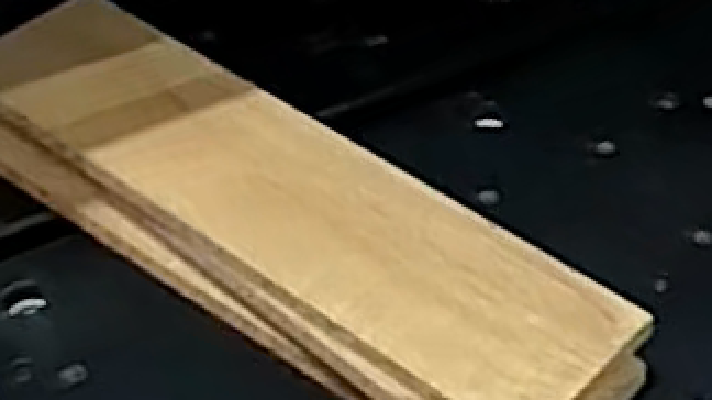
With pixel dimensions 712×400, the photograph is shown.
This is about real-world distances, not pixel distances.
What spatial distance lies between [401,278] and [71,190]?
20.2 cm

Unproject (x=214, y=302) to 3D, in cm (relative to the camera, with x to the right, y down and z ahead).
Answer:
(-6.7, 4.8, 65.4)

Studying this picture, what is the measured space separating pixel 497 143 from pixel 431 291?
6.97 inches

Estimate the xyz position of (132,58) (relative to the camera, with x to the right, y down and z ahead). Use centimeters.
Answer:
(-11.7, -7.5, 72.8)

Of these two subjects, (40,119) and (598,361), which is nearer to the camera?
(598,361)

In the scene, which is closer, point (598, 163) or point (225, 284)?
point (225, 284)

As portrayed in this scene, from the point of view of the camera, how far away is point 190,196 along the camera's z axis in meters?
0.668

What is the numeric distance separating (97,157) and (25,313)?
0.083 meters

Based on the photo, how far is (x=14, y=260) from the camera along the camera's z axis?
2.246 ft

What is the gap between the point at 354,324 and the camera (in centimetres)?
58.1

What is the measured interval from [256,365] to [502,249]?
126 mm

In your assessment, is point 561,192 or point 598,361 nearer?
point 598,361

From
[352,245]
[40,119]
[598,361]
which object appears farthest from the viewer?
[40,119]

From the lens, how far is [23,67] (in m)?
0.724

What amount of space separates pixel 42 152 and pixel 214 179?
3.89 inches

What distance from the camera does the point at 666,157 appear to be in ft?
2.406

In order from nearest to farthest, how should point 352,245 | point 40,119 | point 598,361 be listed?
1. point 598,361
2. point 352,245
3. point 40,119

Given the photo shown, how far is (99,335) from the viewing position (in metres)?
0.664

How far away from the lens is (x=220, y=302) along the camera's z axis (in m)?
0.650

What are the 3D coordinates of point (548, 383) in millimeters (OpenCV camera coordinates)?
(78, 75, 552)

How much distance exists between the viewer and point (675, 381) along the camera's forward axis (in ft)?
1.991

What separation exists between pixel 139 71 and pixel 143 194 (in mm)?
91

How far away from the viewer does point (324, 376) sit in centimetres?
61.1
